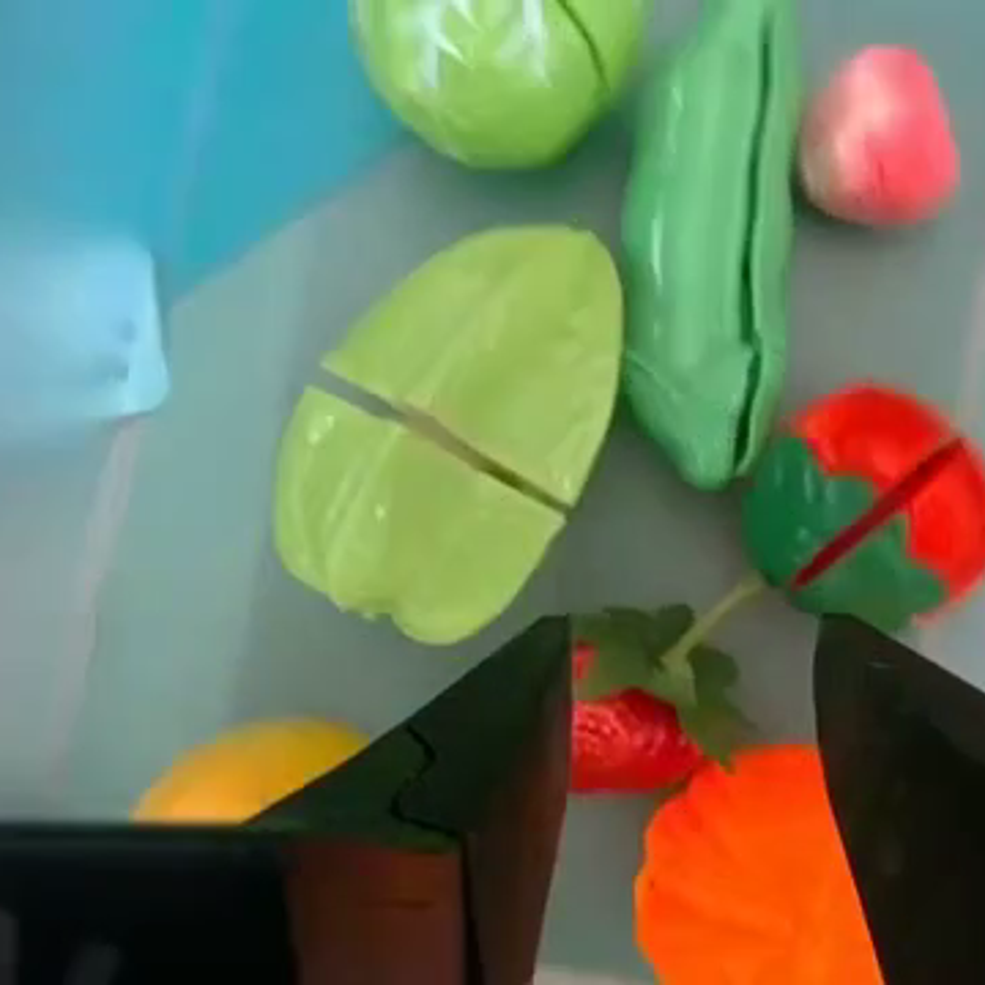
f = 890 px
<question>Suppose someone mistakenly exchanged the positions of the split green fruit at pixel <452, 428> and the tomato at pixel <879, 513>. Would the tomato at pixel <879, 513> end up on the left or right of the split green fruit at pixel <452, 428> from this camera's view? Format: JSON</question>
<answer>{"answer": "left"}</answer>
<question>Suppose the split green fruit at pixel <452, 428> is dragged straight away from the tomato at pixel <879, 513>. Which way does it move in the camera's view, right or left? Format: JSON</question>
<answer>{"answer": "left"}</answer>
